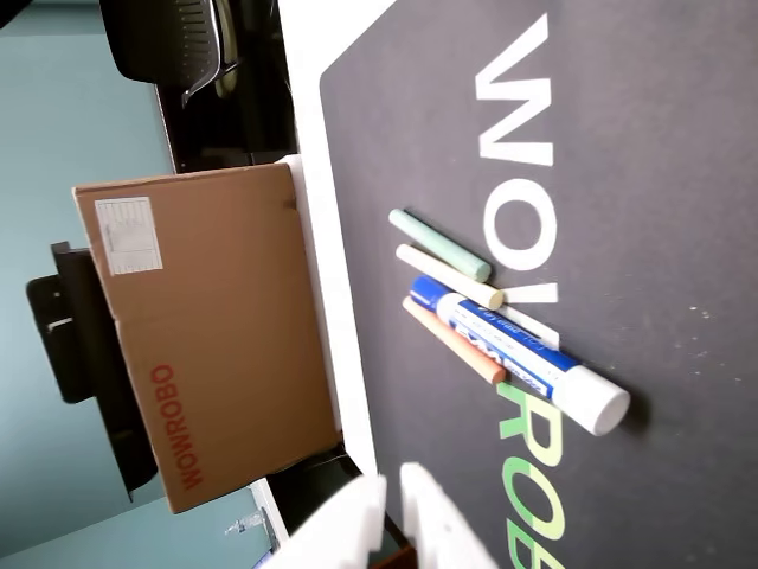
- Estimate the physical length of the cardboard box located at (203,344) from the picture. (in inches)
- 15.3 inches
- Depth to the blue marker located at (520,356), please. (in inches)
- 6.5 inches
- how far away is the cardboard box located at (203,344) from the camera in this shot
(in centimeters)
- 47.3 centimeters
